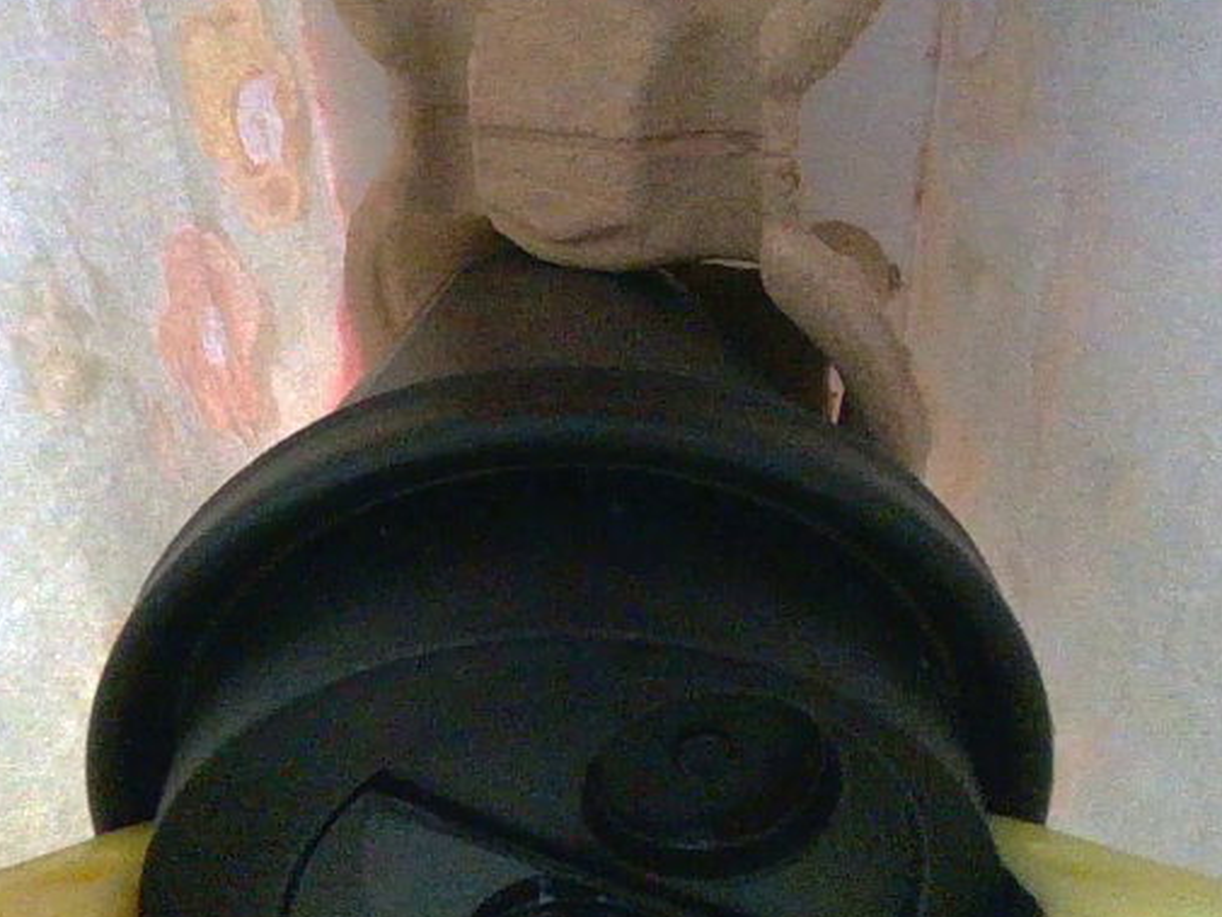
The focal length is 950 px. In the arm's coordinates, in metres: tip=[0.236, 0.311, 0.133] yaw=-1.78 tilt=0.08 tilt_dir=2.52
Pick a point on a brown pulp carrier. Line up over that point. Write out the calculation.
Brown pulp carrier: at (630, 83)
Going straight down, the gripper lands at: (572, 867)
Gap right in the image ~ 0.006 m
Gap up in the image ~ 0.064 m
Image right, in the arm's axes = (cos(yaw), sin(yaw)) = (cos(-1.78), sin(-1.78)) = (-0.208, -0.978)
Image up, in the arm's axes = (-sin(yaw), cos(yaw)) = (0.978, -0.208)
Move = gap right * image right + gap up * image up = 0.006 * (-0.208, -0.978) + 0.064 * (0.978, -0.208) = (0.061, -0.019) m
New position = tip + move = (0.236, 0.311) + (0.061, -0.019) = (0.297, 0.292) m
Distance to move = sqrt(0.061**2 + (-0.019)**2) = 0.064 m
Lined up to begin with (within 0.02 m)? 0.064 >= 0.02, so no
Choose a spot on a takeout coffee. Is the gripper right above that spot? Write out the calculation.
Takeout coffee: at (569, 751)
Going straight down, the gripper lands at: (572, 867)
Gap right in the image ~ 0.000 m
Gap up in the image ~ 0.028 m
Image right, in the arm's axes = (cos(yaw), sin(yaw)) = (cos(-1.78), sin(-1.78)) = (-0.208, -0.978)
Image up, in the arm's axes = (-sin(yaw), cos(yaw)) = (0.978, -0.208)
Move = gap right * image right + gap up * image up = 0.000 * (-0.208, -0.978) + 0.028 * (0.978, -0.208) = (0.027, -0.006) m
New position = tip + move = (0.236, 0.311) + (0.027, -0.006) = (0.263, 0.305) m
Distance to move = sqrt(0.027**2 + (-0.006)**2) = 0.028 m
Lined up (within 0.02 m)? 0.028 >= 0.02, so no
